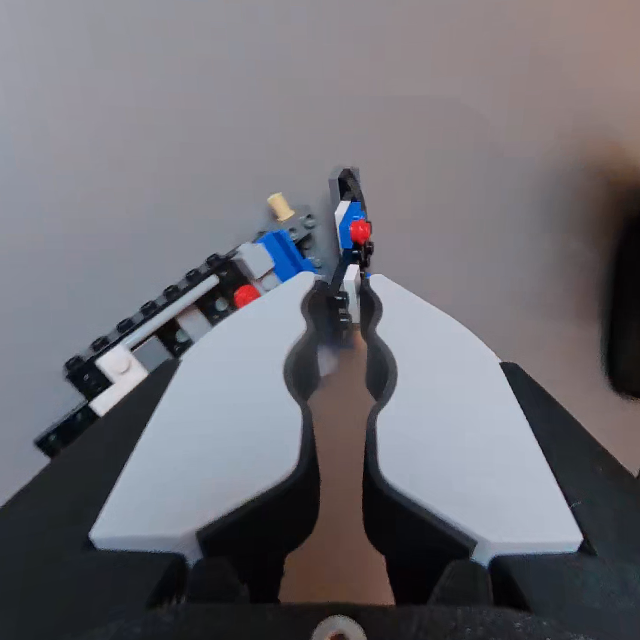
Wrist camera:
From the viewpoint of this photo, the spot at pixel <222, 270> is 14.9 cm away.
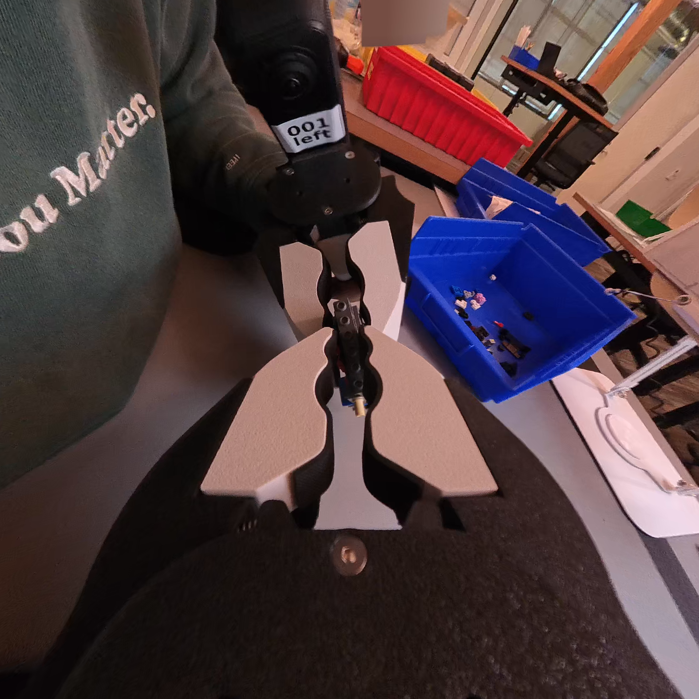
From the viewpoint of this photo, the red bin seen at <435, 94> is 64.2 cm away.
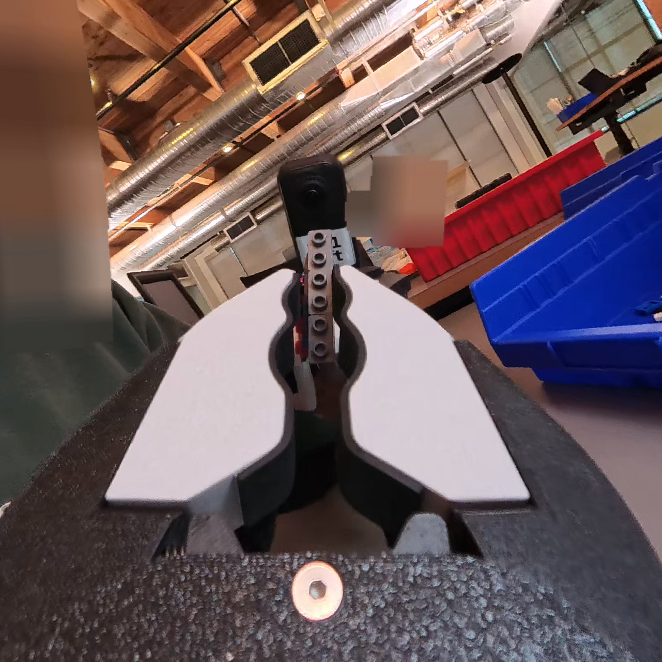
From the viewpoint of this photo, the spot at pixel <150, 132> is 425.2 cm away.
